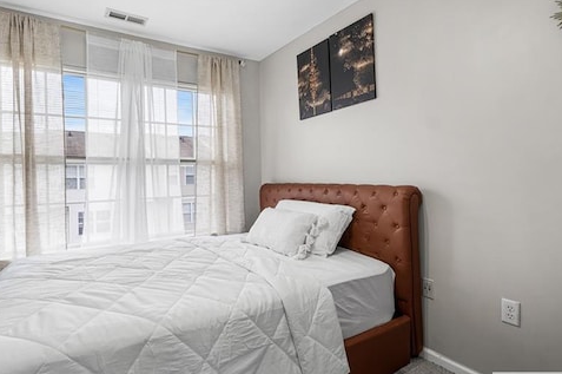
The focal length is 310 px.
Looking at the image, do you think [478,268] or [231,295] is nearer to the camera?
[231,295]

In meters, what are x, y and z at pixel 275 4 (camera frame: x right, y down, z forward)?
(-0.06, -1.49, 2.44)

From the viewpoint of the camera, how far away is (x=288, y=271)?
177 cm

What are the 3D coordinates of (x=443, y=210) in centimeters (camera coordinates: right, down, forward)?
(100, 14, 198)

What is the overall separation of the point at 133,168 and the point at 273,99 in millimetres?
1653

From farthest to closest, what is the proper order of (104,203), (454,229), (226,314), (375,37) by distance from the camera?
1. (104,203)
2. (375,37)
3. (454,229)
4. (226,314)

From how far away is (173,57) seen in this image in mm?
3033

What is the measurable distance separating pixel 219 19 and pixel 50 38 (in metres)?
1.44

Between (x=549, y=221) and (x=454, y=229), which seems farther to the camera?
(x=454, y=229)

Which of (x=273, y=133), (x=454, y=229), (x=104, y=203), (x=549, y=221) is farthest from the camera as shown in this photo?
(x=273, y=133)

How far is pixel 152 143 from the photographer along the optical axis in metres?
2.94

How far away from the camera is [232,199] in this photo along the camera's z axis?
3419 millimetres

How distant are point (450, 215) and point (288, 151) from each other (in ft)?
5.70

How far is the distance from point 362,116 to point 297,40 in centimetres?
120

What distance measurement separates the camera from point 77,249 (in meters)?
2.59

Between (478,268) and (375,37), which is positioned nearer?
(478,268)

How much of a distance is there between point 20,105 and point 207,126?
5.24 feet

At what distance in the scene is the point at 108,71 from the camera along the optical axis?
8.94ft

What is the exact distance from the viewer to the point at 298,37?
3.04 meters

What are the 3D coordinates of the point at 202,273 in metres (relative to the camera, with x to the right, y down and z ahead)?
(-0.44, 0.47, 1.71)

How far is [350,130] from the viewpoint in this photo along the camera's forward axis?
2.56 metres

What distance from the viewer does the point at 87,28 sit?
2.64 meters

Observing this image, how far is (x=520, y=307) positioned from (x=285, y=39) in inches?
111
